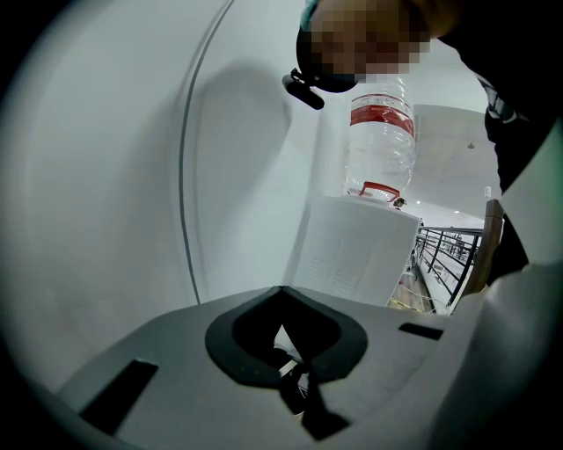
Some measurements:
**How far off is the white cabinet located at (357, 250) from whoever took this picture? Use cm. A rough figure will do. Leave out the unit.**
30

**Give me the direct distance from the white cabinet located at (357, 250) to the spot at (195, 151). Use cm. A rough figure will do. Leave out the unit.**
38

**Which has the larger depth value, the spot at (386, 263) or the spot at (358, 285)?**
spot at (358, 285)

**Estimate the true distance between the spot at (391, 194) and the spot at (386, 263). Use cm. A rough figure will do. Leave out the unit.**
18

